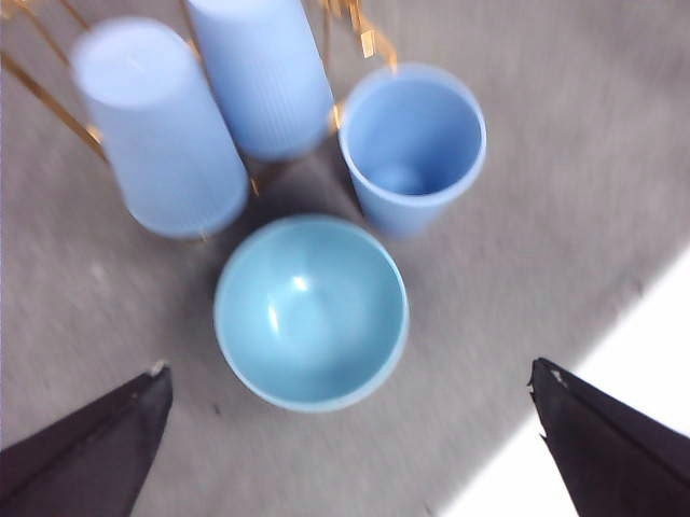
Input: Would a rule saying the gripper must be to the right of the ribbed light-blue cup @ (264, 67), in the camera's view, be satisfied?
Output: yes
Input: Measuring the ribbed light-blue cup's sideways offset from the gripper along the camera's right-to-left axis, is it positive or negative?
Output: positive
